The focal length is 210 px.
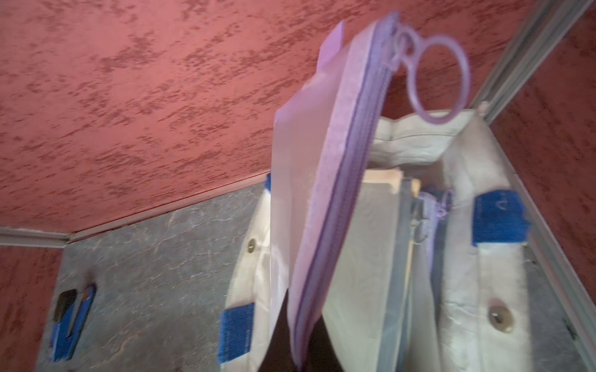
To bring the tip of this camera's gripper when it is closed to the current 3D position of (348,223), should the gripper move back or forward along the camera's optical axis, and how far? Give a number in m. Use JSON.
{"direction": "back", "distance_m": 0.037}

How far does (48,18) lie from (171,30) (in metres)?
0.097

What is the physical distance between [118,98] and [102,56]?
58 millimetres

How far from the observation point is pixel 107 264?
57.7 centimetres

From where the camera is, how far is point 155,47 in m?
0.216

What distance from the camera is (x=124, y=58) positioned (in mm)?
220

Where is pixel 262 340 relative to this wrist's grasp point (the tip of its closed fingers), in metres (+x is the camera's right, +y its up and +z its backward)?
(-0.033, -0.099, -0.117)

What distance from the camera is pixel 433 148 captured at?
0.741ft

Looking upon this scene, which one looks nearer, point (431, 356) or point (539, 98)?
point (431, 356)

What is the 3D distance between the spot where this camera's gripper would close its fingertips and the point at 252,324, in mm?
146

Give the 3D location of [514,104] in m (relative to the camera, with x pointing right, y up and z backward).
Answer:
(0.370, 0.122, -0.349)

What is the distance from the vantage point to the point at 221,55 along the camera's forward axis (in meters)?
0.236

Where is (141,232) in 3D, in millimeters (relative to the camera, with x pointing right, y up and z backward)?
(-419, -129, -573)

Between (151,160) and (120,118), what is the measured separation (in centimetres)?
11.4

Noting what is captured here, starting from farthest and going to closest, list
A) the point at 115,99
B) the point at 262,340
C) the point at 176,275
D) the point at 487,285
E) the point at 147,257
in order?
the point at 147,257 > the point at 176,275 > the point at 115,99 > the point at 262,340 > the point at 487,285

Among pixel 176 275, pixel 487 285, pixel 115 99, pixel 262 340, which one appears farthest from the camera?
pixel 176 275

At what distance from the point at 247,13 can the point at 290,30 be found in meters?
0.047

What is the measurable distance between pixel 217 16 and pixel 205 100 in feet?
0.357

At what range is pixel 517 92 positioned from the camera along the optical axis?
0.339 meters

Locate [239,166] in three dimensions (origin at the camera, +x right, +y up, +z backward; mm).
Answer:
(-123, 34, -470)

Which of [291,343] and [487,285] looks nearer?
[291,343]

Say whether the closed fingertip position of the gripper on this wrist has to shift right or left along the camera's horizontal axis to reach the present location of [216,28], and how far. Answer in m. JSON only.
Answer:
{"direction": "left", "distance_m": 0.079}

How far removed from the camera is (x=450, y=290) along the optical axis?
18.3cm

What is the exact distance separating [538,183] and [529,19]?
0.775ft

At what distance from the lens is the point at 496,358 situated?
0.139 metres

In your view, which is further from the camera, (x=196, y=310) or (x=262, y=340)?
(x=196, y=310)

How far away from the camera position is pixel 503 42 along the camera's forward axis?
291mm
